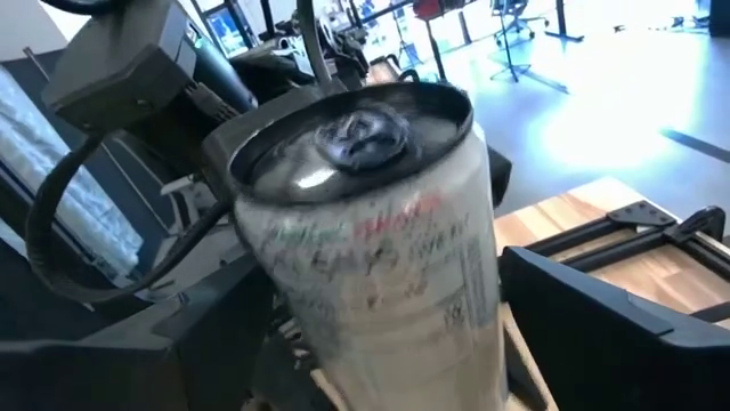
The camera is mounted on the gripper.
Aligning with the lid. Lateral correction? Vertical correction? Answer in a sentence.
Getting the TCP in line with the lid takes 0.8 centimeters to the left and 4.1 centimeters up.
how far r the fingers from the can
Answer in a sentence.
The distance separating the can from the fingertips is 4.6 centimeters.
